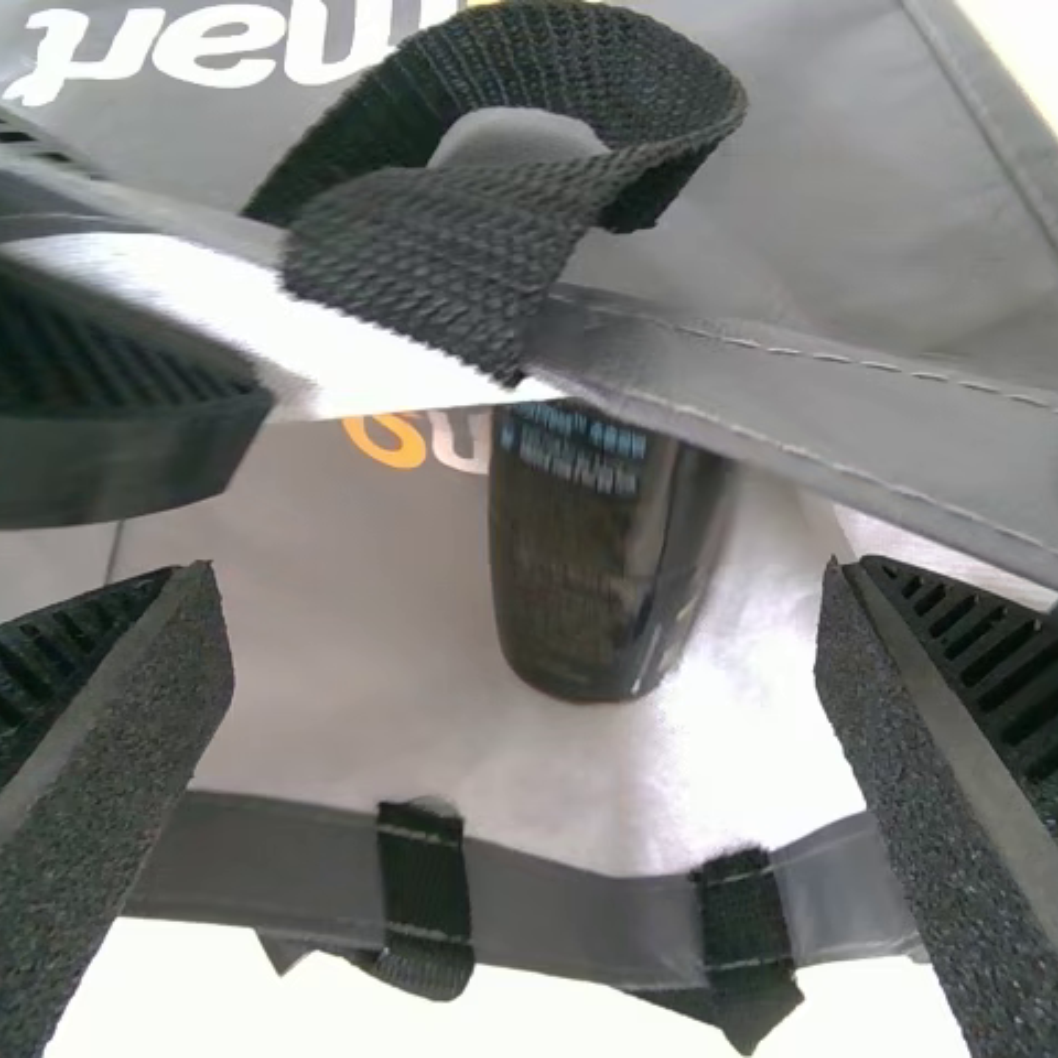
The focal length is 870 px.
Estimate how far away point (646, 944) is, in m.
0.239
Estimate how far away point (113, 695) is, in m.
0.085
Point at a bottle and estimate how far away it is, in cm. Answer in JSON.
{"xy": [611, 512], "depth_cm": 22.3}
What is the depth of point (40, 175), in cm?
11.3
